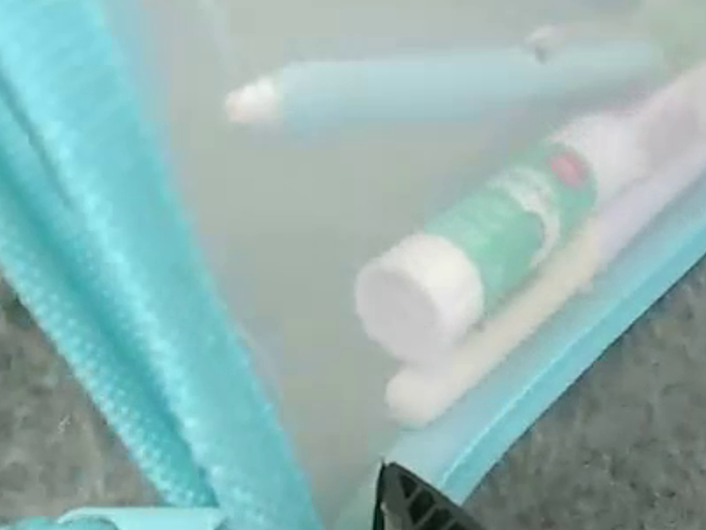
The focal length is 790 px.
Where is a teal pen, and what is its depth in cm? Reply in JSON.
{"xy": [467, 83], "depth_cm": 17.9}
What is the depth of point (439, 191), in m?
0.173
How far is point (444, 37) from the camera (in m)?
0.176
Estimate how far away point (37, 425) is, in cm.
19.2
